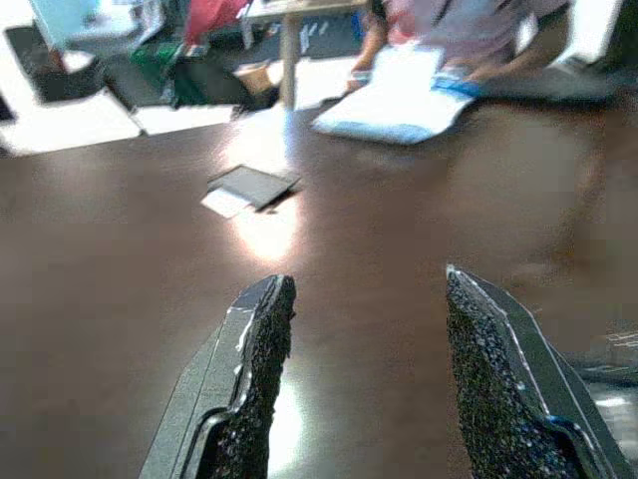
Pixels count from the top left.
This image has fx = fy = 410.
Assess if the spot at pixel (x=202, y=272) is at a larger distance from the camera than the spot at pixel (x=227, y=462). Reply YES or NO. YES
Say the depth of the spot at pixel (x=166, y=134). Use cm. I'd say 59.7 centimeters.
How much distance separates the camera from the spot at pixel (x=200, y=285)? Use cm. Approximately 30.9 centimeters.
